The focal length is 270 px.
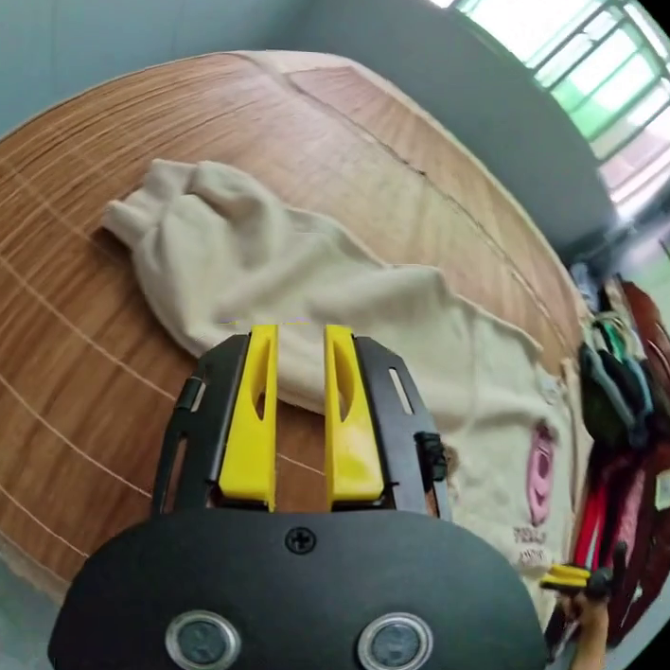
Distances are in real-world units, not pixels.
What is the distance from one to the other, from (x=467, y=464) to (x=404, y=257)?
0.29 metres

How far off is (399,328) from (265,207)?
202 millimetres

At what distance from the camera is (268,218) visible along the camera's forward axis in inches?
10.44

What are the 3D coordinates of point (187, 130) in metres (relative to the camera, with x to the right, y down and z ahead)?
(-0.190, -0.281, 0.262)

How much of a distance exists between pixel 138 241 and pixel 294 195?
0.20m

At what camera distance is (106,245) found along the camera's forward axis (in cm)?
17.3

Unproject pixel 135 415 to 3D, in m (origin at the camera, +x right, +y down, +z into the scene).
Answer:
(-0.140, 0.059, 0.151)

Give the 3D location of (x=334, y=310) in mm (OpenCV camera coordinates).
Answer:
(0, -24, 271)

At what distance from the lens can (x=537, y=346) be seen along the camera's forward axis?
50.5 centimetres

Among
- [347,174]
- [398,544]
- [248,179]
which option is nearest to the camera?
[398,544]

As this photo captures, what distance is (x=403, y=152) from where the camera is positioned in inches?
21.58

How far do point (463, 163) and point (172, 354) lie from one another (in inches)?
43.71

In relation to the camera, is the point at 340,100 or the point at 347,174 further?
the point at 340,100

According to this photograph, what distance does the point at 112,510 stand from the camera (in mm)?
118

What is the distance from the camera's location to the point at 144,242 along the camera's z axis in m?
0.18

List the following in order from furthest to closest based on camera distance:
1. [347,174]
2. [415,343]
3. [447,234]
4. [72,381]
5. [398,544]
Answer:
1. [447,234]
2. [347,174]
3. [415,343]
4. [72,381]
5. [398,544]

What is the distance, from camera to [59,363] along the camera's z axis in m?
0.13

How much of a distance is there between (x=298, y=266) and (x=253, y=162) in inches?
6.68

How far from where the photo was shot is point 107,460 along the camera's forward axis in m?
0.13

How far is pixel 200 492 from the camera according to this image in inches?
2.19

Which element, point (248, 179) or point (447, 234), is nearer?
point (248, 179)

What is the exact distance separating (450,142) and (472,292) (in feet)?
2.94

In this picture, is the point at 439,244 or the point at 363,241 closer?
the point at 363,241
